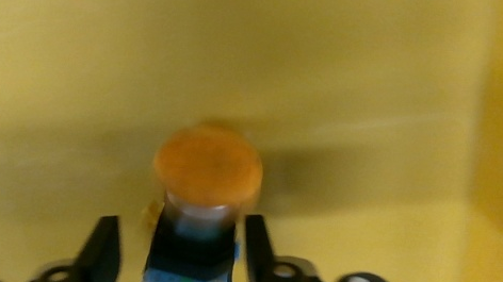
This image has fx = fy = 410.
From this photo, how wide is the yellow button? Measure in millimetres. Digits only.
40
Tell me how far into the scene the yellow button sits, measured from the camera. Measure in millimetres. Digits only.
141
